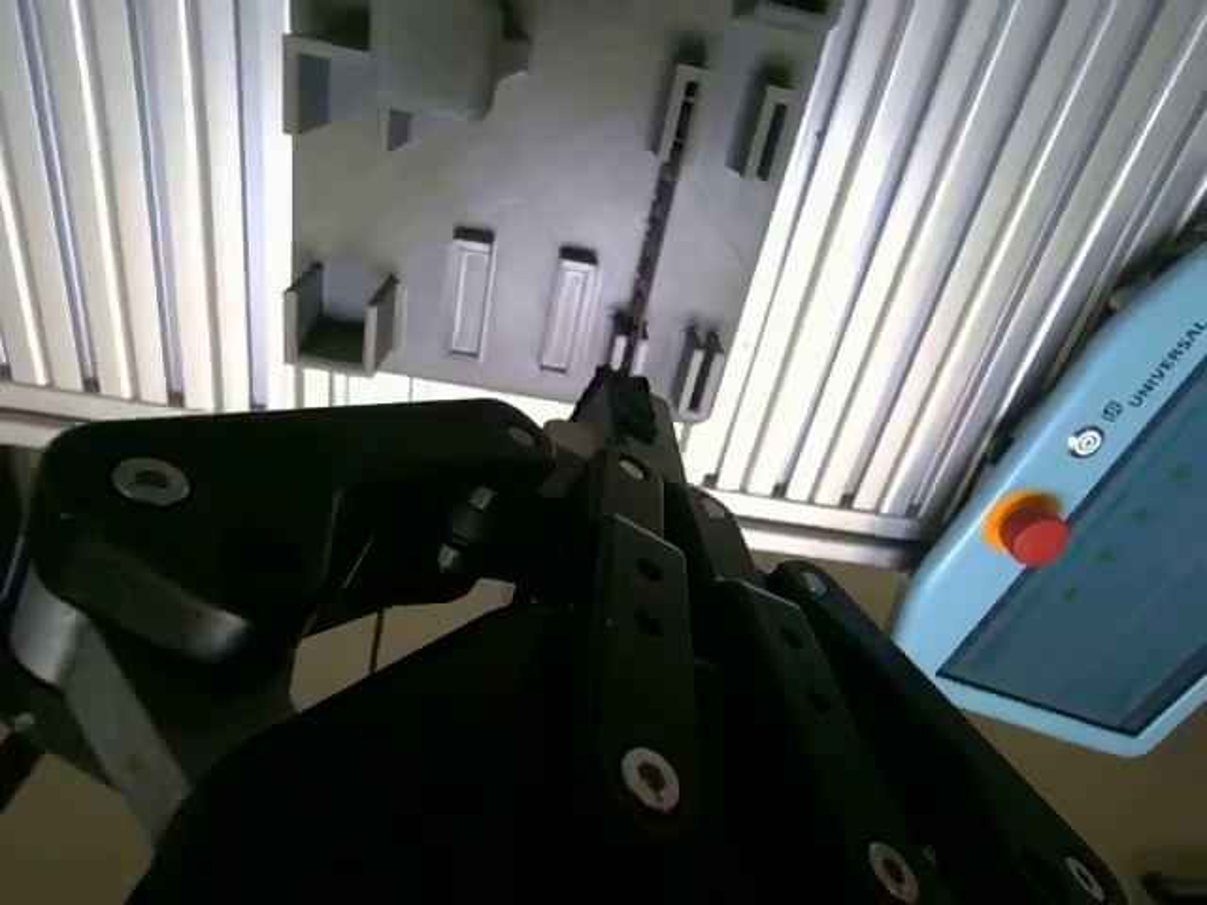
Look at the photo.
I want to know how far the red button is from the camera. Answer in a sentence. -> The red button has a depth from the camera of 36 cm.
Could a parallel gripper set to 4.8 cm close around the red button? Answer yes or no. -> Yes
